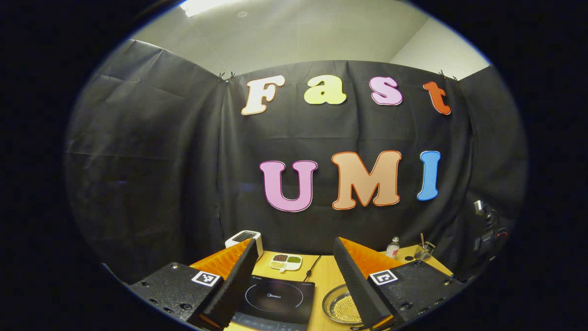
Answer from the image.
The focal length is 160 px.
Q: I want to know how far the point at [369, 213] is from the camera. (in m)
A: About 0.66 meters.
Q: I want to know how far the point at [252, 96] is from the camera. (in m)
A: About 0.86 meters.
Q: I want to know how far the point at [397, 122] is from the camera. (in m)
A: About 0.62 meters.
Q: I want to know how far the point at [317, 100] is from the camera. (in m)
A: About 0.75 meters.
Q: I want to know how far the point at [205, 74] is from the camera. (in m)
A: About 0.76 meters.
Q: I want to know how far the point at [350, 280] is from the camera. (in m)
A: About 0.08 meters.
